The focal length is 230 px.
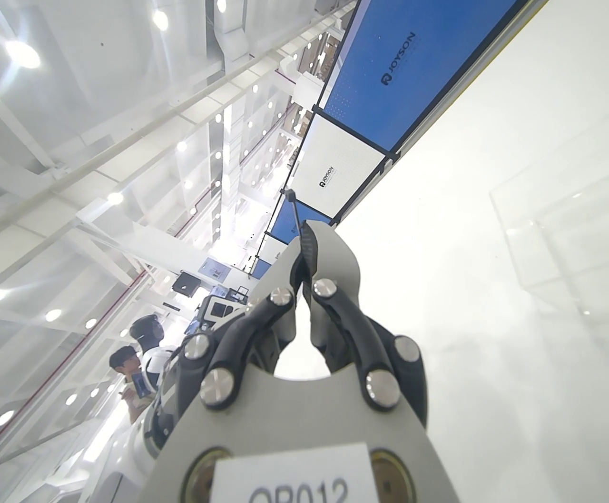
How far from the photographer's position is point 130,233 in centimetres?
493.4

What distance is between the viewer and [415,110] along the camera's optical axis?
204.6cm

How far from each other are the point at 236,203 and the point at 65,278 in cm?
504.6

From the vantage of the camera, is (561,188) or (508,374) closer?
(508,374)

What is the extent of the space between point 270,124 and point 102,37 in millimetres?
4946

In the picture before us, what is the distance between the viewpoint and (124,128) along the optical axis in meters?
5.376

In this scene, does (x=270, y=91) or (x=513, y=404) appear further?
(x=270, y=91)

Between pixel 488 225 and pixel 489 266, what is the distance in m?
0.047

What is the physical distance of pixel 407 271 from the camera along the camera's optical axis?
0.962 ft

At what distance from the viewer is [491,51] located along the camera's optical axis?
5.164 ft

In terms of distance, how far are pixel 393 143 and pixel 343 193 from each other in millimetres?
860

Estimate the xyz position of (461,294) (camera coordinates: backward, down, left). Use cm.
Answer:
(-20.0, 5.0, -14.3)

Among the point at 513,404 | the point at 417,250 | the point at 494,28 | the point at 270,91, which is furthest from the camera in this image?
the point at 270,91

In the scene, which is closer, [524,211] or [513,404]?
[513,404]

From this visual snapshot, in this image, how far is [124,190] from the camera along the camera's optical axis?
17.771 ft

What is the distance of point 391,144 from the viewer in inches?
91.62

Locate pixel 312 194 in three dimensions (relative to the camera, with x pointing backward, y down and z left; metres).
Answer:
(-3.102, -0.668, -0.077)

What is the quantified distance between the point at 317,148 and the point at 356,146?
0.457m

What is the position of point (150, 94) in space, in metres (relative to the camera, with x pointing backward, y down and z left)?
(-5.473, -3.800, 4.094)

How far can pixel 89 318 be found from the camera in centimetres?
639.3

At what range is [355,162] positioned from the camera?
2586mm

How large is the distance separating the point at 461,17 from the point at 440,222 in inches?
87.28

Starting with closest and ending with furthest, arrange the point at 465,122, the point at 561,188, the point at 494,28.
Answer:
the point at 561,188
the point at 465,122
the point at 494,28
